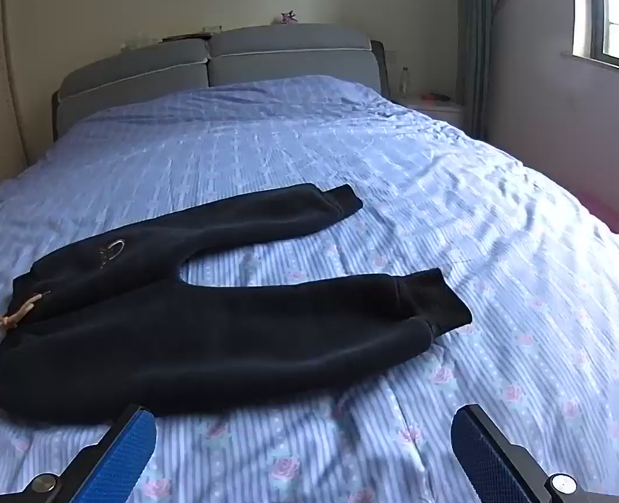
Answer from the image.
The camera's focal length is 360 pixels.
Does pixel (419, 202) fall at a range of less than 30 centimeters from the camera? No
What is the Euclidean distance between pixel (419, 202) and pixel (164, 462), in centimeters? 49.6
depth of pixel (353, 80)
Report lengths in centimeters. 171.7
